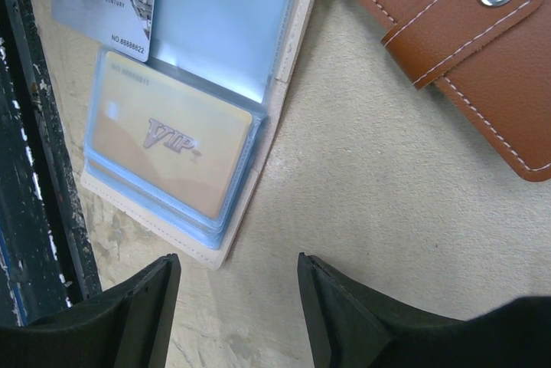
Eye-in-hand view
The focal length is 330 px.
Question: If you walked around to the far side and faced the camera, would the brown wallet seen at (x=474, y=46) be on your right or left relative to the light grey credit card seen at (x=114, y=21)?
Answer: Left

Question: Which side of the brown wallet seen at (x=474, y=46), left or right from the camera's view, can a gripper come in from sideways with no risk of bumping the light grey credit card seen at (x=114, y=21)?
Answer: Right

Question: If the camera faces along -z, as in OpenGL, which would have the larger z coordinate, the brown wallet seen at (x=474, y=46) or the light grey credit card seen at (x=114, y=21)?
Answer: The brown wallet

